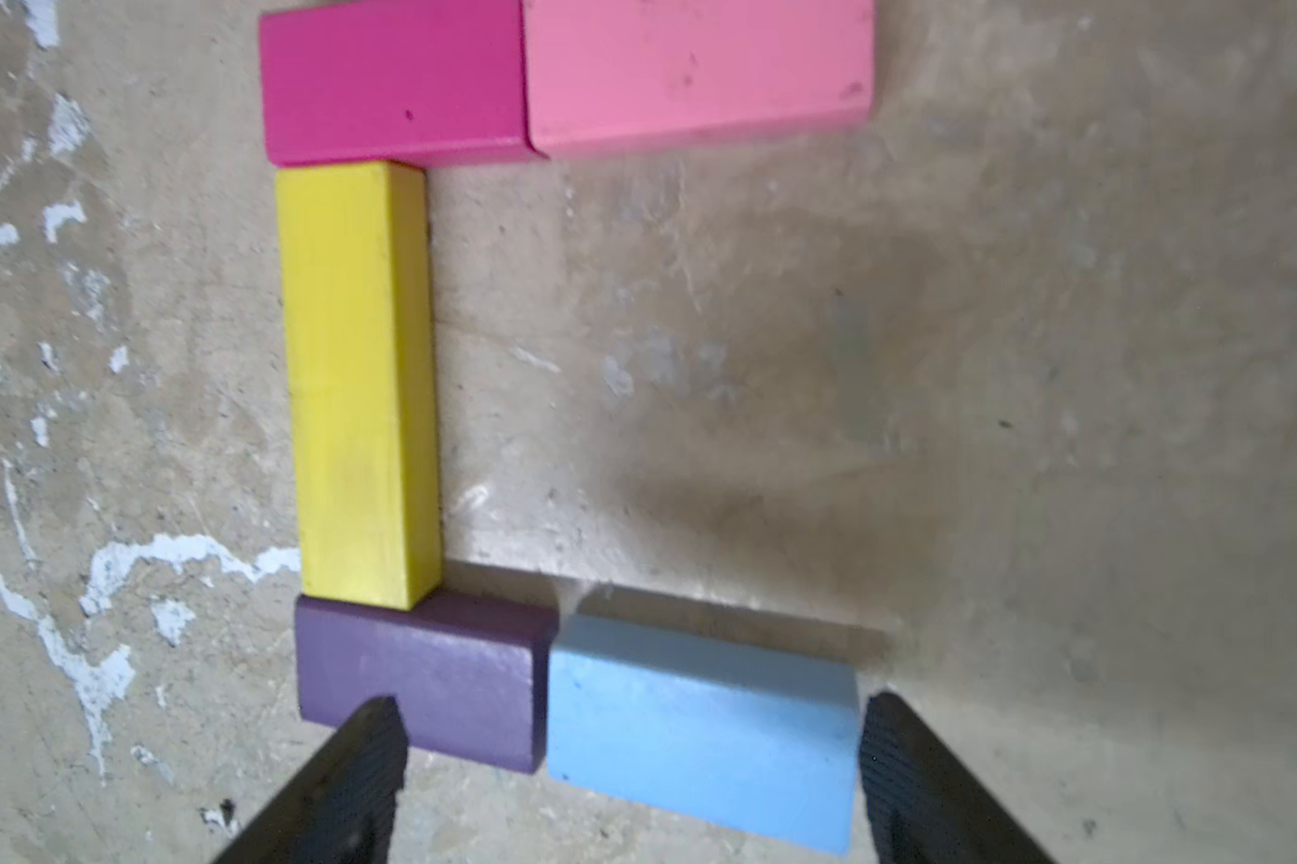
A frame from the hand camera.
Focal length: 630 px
In reality, the long yellow block at column 347, row 208 is 0.03 meters wide.
The real-world distance between the purple block at column 459, row 658 and the long yellow block at column 347, row 208 is approximately 0.09 meters.
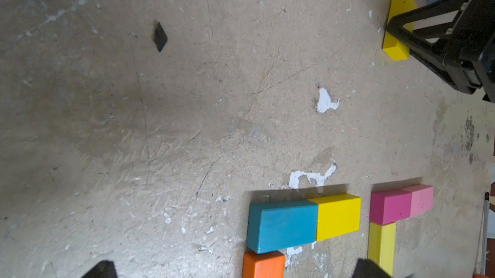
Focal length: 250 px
In reality, the teal block at column 281, row 222 is 0.03 meters wide.
The real-world distance between the teal block at column 281, row 222 and the thin yellow block at column 382, row 233 is approximately 0.15 meters.
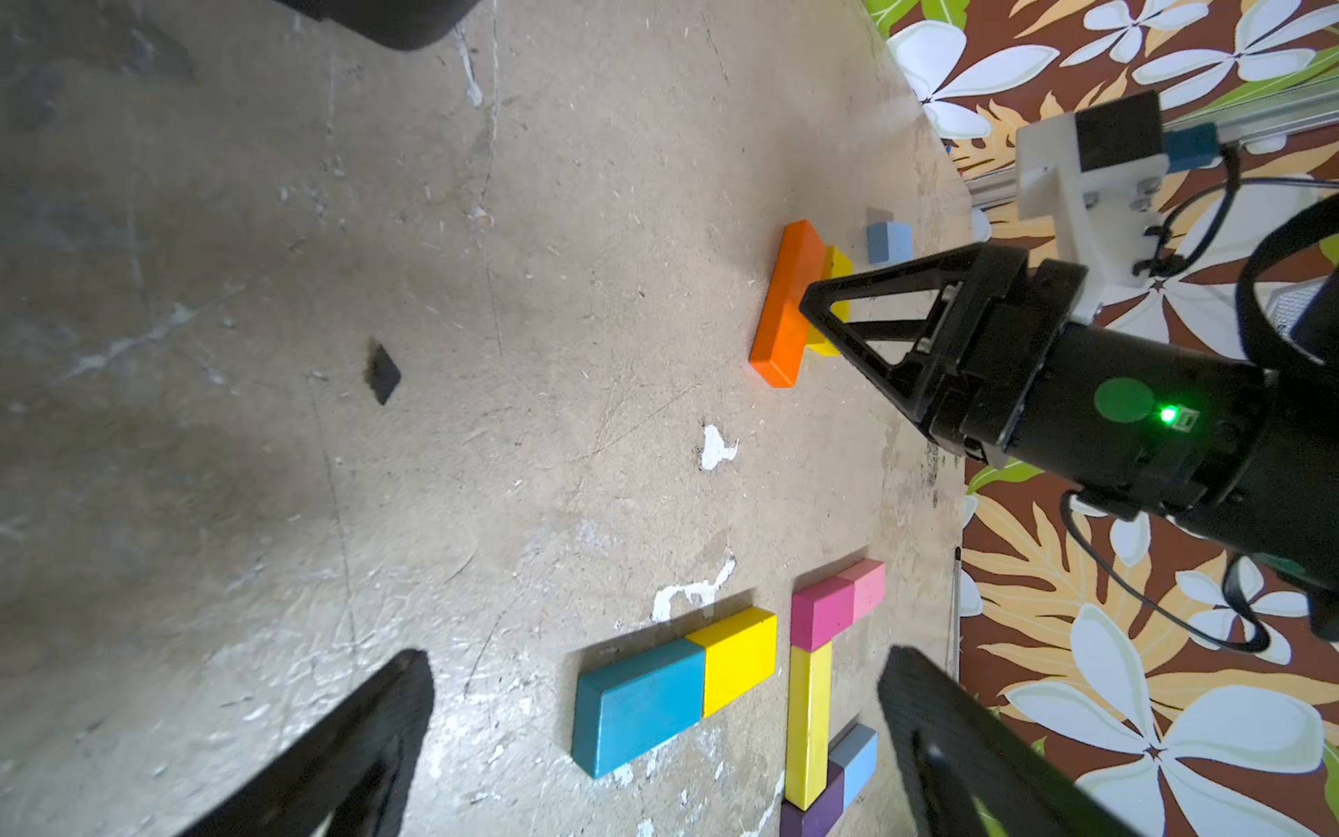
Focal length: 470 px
The real-world distance between the orange block at column 783, row 326 and the teal block at column 639, row 699 is approximately 0.18 meters.
